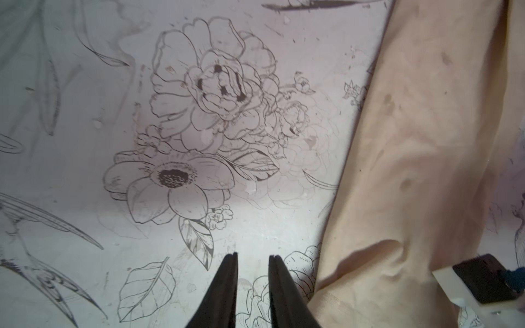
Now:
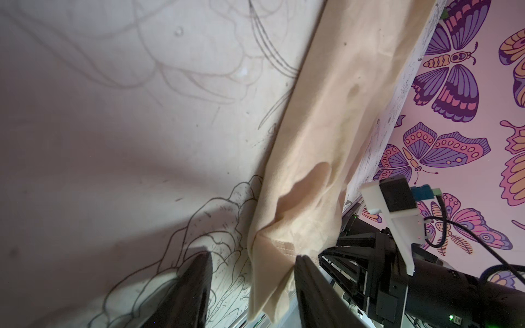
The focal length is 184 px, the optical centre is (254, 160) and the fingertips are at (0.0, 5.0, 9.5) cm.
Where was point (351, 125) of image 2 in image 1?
[413, 209]
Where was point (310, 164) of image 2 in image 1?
[371, 240]
